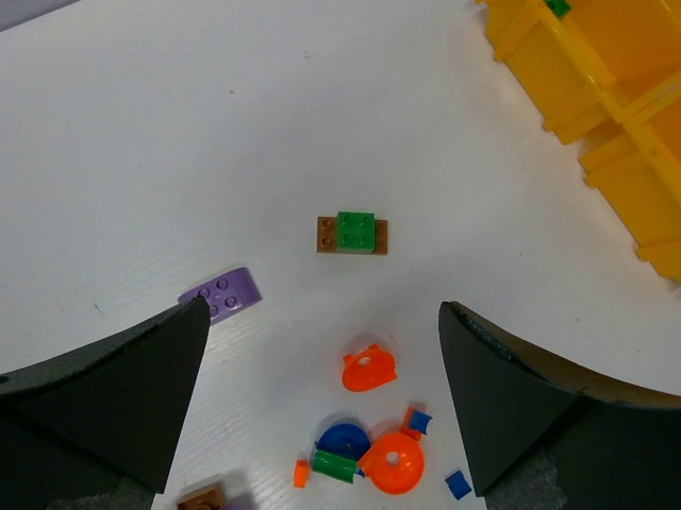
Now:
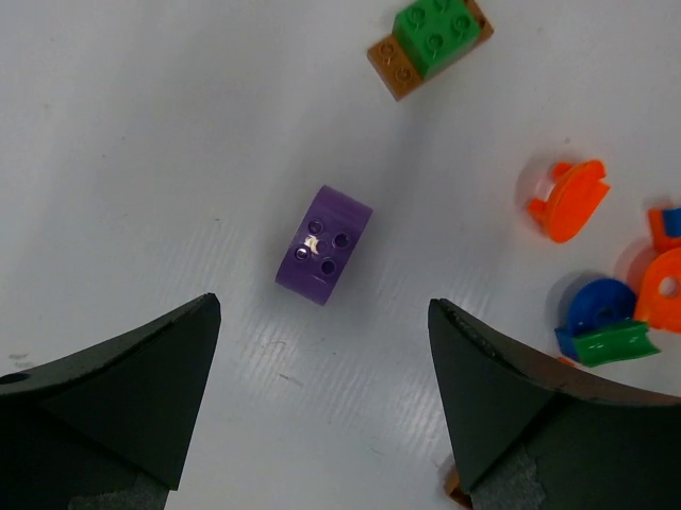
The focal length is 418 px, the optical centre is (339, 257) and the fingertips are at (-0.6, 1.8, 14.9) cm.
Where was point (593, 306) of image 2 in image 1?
[341, 438]
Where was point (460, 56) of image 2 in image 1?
[359, 253]
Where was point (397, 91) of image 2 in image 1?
[318, 247]
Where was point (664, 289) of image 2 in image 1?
[389, 457]
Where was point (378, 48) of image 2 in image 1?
[323, 219]
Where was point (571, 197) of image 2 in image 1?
[370, 367]
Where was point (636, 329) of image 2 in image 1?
[350, 463]
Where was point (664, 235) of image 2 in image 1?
[407, 425]
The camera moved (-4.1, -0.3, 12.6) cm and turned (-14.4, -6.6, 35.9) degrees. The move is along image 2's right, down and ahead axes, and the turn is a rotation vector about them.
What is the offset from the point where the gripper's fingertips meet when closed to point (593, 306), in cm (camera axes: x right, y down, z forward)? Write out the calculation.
Same point in image 1: (341, 438)
Lens distortion: small
Corrected for the turn = (341, 438) rotated by (14.4, 6.6, -35.9) degrees = (455, 284)
Shift in x = 455 - 593 = -138 px
Pixels from centre = 455 - 339 = 116 px
Depth = (focal length · move right - pixels from centre · move ahead) / shift = (418 · (-4.1) - 116 · 12.6) / (-138) = (-1713.8 - 1461.6) / (-138) = -3175.4 / (-138) = 23.0 cm
Right of the camera ≈ 14.2 cm
Down from the camera ≈ 2.7 cm
From the fingertips = (right, down, depth) - fingertips = (14.2, 2.7, 23.0) - (-0.6, 1.8, 14.9) = (14.8, 0.9, 8.1) cm
Is that point where the fingertips would close? no
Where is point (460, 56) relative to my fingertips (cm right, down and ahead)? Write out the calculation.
Same point in image 1: (359, 253)
Lens distortion: small
Corrected for the turn = (359, 253) rotated by (14.4, 6.6, -35.9) degrees = (367, 125)
Shift in x = 367 - 460 = -93 px
Pixels from centre = 367 - 339 = 28 px
Depth = (focal length · move right - pixels from centre · move ahead) / shift = (418 · (-4.1) - 28 · 12.6) / (-93) = (-1713.8 - 352.8) / (-93) = -2066.6 / (-93) = 22.2 cm
Right of the camera = (x - centre x) · depth / focal length = (460 - 339) · 22.2 / 418 = 6.4 cm
Down from the camera = (y - centre y) · depth / focal length = (56 - 257) · 22.2 / 418 = -10.7 cm
From the fingertips = (right, down, depth) - fingertips = (6.4, -10.7, 22.2) - (-0.6, 1.8, 14.9) = (7.0, -12.5, 7.3) cm
Is that point where the fingertips would close? no
